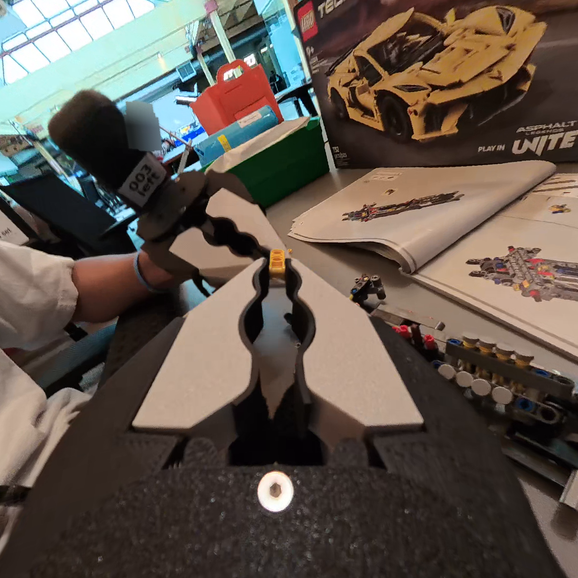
how about the spot at pixel <39, 540>, is it farther than 3 centimeters from the camera
Write 1 for yes and 0 for no.
1
What distance is there between the open instruction booklet at <533, 275> and the green bin at <279, 170> (cm)?
Around 45.6 centimeters.
I'm checking: the open instruction booklet at <533, 275> further than 30 centimeters from the camera? Write 1 for yes and 0 for no.
0
Quick sanity check: the spot at pixel <48, 369> more than 90 centimeters out from the camera? Write 1 for yes and 0 for no.
0
How far is the spot at pixel <149, 424> located from the spot at pixel <48, 369> (cm)?
Around 54.1 centimeters.
Estimate depth: the spot at pixel <200, 145>. I need it in cm.
Around 119.3 centimeters.
